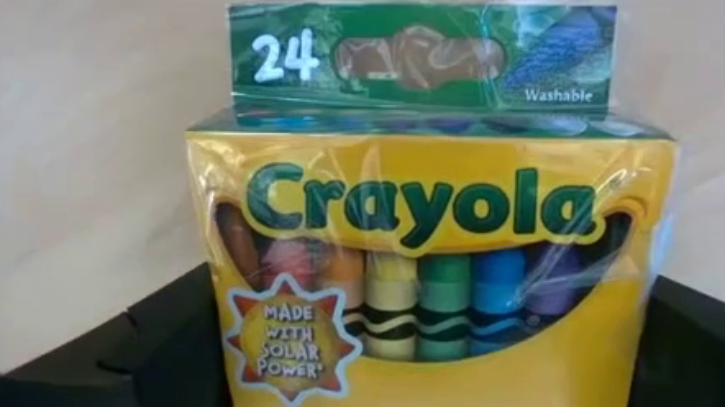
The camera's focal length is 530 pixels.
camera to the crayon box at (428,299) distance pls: 8.0 centimeters.
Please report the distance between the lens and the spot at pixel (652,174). 7.4 centimeters.
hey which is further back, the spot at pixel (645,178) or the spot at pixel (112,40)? The spot at pixel (112,40).
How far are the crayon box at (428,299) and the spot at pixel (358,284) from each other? 1.1 centimeters.
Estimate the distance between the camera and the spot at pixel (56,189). 11.3 centimeters.
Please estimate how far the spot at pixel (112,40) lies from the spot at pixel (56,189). 3.5 centimeters.
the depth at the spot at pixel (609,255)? 7.7 centimeters.
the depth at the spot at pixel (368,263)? 7.9 centimeters.
